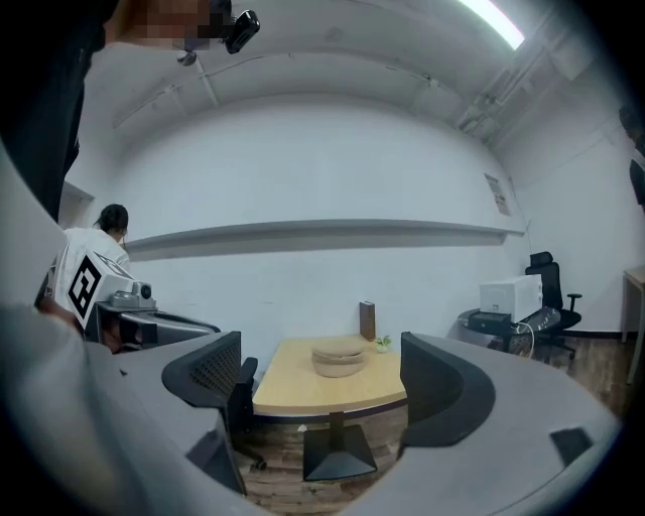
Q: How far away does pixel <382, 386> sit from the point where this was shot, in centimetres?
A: ~40.5 centimetres
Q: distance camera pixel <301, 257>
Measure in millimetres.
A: ~1018 millimetres
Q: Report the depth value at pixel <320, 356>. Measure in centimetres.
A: ~52.0 centimetres
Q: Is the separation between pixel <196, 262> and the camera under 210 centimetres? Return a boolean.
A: true
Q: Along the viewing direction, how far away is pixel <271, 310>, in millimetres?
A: ~941 millimetres
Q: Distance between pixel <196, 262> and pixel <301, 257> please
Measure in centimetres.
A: ~79.7 centimetres
